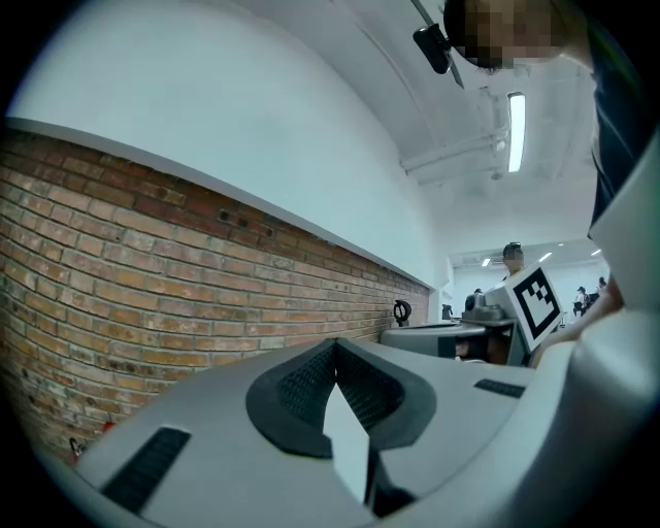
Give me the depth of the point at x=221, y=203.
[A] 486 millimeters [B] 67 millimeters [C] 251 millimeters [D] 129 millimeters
A
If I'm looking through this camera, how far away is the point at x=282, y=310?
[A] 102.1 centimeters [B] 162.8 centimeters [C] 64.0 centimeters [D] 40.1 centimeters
C
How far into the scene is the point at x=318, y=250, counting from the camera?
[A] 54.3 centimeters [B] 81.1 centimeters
B
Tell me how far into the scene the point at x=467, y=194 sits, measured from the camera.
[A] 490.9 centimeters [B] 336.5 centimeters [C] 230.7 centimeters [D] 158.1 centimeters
C
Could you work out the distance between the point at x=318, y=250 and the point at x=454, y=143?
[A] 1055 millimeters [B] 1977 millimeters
B
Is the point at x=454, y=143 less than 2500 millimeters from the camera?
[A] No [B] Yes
B
